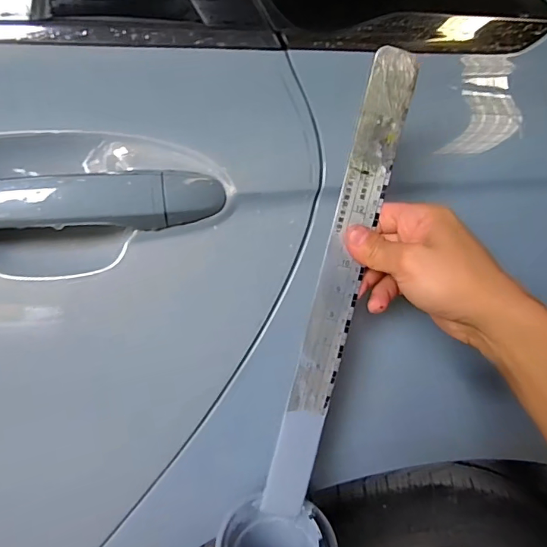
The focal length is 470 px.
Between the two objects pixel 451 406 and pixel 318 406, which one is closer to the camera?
pixel 318 406

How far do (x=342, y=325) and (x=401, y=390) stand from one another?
0.131m

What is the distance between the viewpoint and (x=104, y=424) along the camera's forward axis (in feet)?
3.985

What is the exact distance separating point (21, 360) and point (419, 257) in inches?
48.31

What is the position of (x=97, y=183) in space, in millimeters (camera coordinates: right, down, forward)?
(-127, -65, 339)

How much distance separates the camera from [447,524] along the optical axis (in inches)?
21.52

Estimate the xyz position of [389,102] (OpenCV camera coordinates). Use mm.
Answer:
(80, -117, 323)

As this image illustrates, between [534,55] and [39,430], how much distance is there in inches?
57.07

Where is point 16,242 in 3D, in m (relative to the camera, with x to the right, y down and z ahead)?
(-0.199, -0.024, 0.365)

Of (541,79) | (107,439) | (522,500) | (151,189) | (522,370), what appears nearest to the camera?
(522,370)

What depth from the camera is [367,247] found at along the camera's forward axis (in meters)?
0.322

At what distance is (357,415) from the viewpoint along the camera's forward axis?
0.435 metres

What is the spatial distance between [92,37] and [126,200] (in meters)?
0.167

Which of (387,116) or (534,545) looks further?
(534,545)

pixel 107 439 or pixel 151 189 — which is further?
pixel 107 439

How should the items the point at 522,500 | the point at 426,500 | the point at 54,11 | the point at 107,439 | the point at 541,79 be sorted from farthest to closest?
the point at 107,439 > the point at 541,79 > the point at 522,500 > the point at 426,500 > the point at 54,11

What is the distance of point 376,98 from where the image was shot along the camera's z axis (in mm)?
320

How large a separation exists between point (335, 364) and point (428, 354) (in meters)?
0.118

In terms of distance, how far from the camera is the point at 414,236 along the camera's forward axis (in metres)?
0.317

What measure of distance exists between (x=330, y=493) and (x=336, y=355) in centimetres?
26.4

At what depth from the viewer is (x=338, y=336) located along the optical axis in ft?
1.140

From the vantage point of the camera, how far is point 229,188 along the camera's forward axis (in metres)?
0.384

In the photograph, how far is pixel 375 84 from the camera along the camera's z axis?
1.048 feet
